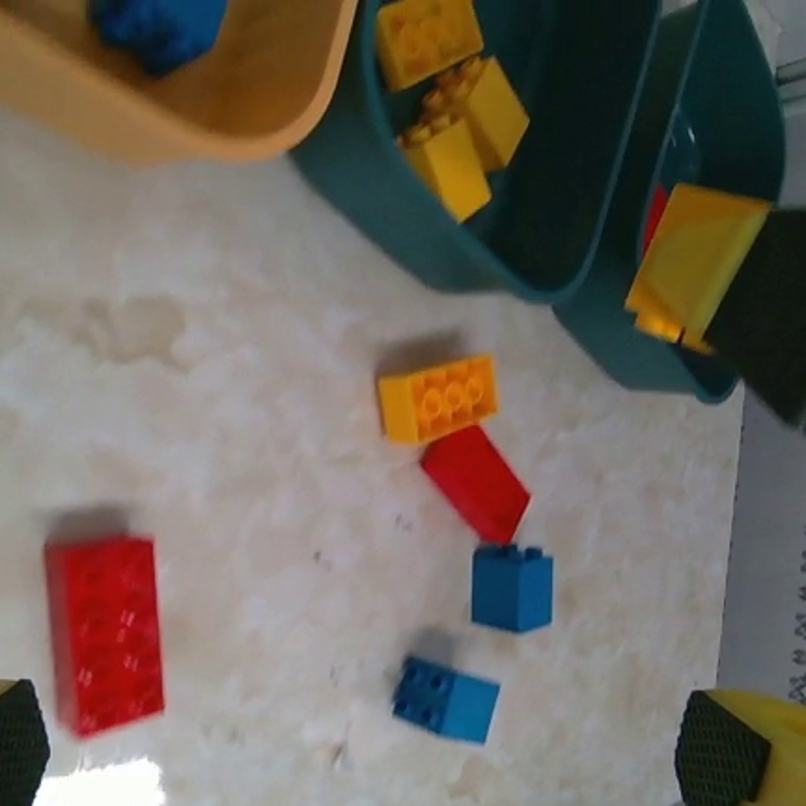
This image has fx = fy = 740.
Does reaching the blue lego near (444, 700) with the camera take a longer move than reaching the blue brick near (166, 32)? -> Yes
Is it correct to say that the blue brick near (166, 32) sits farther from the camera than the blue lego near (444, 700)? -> No
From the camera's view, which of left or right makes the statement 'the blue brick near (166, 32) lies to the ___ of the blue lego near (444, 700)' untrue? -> Right
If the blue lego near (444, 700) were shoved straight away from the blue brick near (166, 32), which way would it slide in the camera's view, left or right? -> Right
